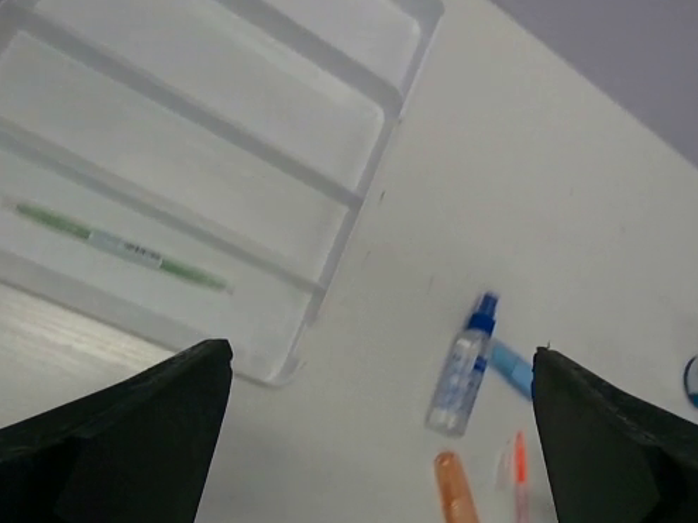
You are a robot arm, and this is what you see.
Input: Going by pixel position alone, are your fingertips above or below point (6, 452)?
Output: In the picture, the fingertips are above point (6, 452).
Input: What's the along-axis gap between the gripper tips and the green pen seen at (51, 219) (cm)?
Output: Roughly 18.4 cm.
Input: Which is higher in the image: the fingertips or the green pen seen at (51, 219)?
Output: In the image, the green pen seen at (51, 219) appears higher than the fingertips.
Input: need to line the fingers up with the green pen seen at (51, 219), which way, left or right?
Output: Left, I think.
